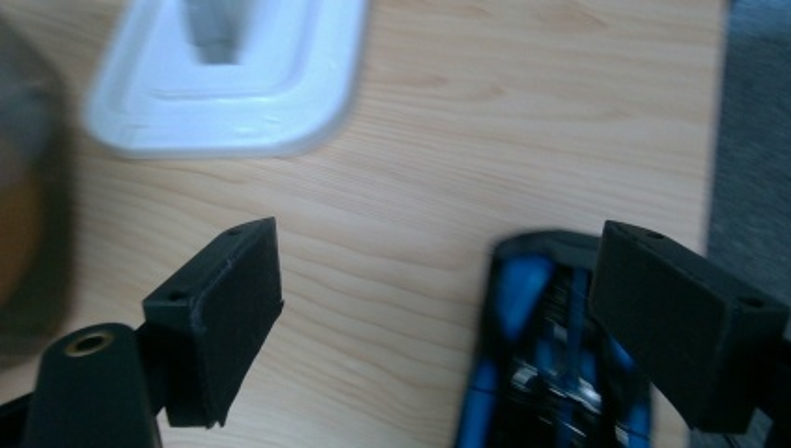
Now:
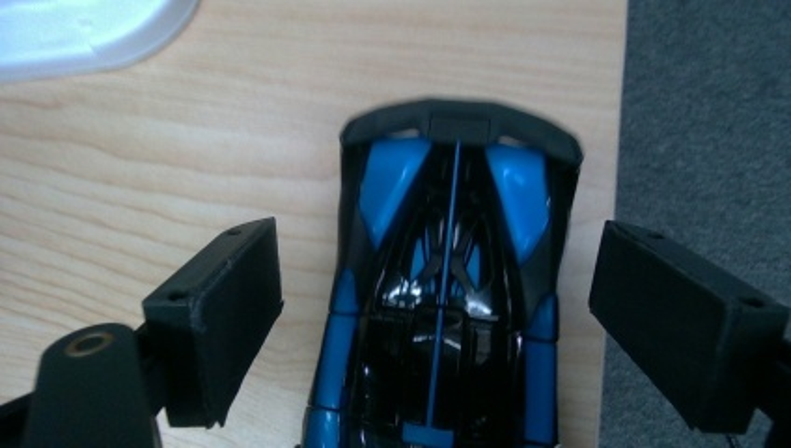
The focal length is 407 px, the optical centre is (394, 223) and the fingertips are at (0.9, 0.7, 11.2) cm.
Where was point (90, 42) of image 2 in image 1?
[276, 136]
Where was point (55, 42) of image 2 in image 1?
[248, 133]
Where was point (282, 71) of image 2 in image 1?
[421, 174]
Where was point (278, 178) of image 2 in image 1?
[414, 264]
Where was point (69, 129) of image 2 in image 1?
[249, 202]
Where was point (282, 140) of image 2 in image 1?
[419, 232]
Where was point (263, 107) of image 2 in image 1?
[404, 202]
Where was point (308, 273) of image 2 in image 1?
[438, 347]
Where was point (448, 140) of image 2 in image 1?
[568, 264]
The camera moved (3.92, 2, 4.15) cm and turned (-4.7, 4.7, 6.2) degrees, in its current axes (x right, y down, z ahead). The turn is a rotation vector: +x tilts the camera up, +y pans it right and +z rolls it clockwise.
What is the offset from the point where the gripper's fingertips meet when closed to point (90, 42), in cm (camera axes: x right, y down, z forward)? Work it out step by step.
Match in image 1: (276, 136)
Lens distortion: small
With the camera's turn undone = (276, 136) rotated by (4.7, -4.7, -6.2) degrees = (225, 113)
Parallax in x = 225 − 90 = 135 px
Pixels from centre = 225 − 394 = -169 px
Depth = (focal length × move right − pixels from centre × move ahead) / parallax = (407 × 3.92 − (-169) × 4.15) / 135 = (1595.44 − (-701.35)) / 135 = 2296.79 / 135 = 17.0 cm
Right of the camera ≈ -12.9 cm
Down from the camera ≈ -7.7 cm
Offset = (right, down, depth) − fingertips = (-12.9, -7.7, 17.0) − (0.9, 0.7, 11.2) = (-13.8, -8.4, 5.8) cm
If I closed now, would that point be between the fingertips? no
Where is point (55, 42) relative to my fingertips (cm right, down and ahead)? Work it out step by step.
Match in image 1: (248, 133)
Lens distortion: small
With the camera's turn undone = (248, 133) rotated by (4.7, -4.7, -6.2) degrees = (194, 113)
Parallax in x = 194 − 55 = 139 px
Pixels from centre = 194 − 394 = -200 px
Depth = (focal length × move right − pixels from centre × move ahead) / parallax = (407 × 3.92 − (-200) × 4.15) / 139 = (1595.44 − (-830)) / 139 = 2425.44 / 139 = 17.4 cm
Right of the camera ≈ -14.7 cm
Down from the camera ≈ -7.9 cm
Offset = (right, down, depth) − fingertips = (-14.7, -7.9, 17.4) − (0.9, 0.7, 11.2) = (-15.6, -8.6, 6.2) cm
If I closed now, would that point be between the fingertips? no
